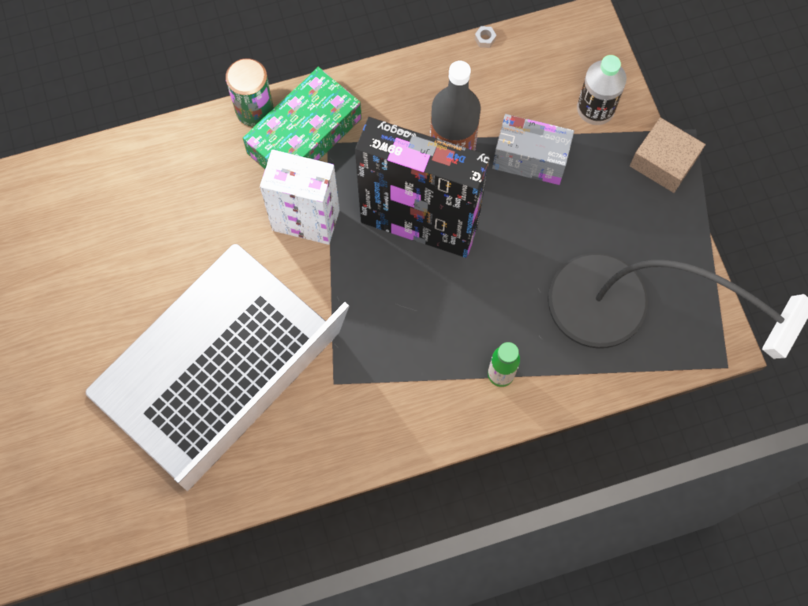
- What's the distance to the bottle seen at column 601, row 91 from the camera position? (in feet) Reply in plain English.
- The bottle seen at column 601, row 91 sits about 6.2 ft away.
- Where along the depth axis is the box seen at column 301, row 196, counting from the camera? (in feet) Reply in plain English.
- That's 5.7 ft.
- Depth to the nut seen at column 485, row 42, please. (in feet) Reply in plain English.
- It's about 6.6 ft away.
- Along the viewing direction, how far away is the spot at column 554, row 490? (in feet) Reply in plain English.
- It's 7.9 ft away.
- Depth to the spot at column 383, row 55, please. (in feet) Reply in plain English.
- 6.6 ft or so.
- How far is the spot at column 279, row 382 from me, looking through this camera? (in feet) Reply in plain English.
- About 5.5 ft.
